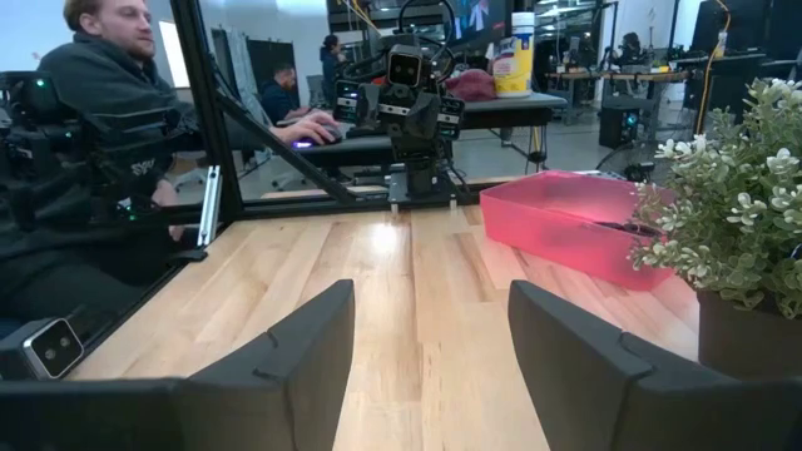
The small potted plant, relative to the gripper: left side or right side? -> Should be right.
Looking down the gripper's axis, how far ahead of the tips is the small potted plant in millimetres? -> About 123 millimeters.
